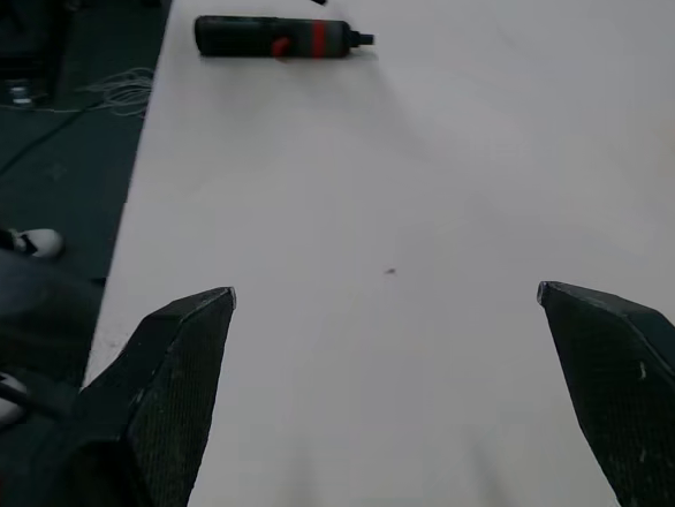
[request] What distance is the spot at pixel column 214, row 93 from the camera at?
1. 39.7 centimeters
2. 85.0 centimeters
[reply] 1
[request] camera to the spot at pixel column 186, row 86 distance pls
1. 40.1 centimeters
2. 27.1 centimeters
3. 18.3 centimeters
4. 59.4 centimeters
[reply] 1
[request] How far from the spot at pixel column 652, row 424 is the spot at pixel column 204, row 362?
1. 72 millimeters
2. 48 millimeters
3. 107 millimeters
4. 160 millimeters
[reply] 1
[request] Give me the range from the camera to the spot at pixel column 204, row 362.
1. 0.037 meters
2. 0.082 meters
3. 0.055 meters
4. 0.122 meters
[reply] 2
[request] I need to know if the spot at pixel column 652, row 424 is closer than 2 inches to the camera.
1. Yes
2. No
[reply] 2
